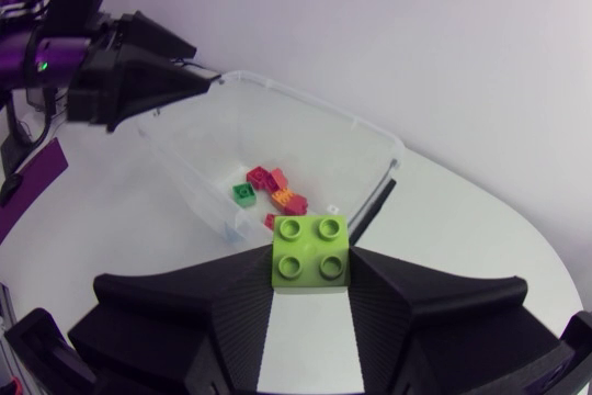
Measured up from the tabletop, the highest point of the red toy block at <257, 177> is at three centimetres.
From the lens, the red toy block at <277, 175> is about forty centimetres away.
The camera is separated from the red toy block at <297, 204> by thirty-seven centimetres.
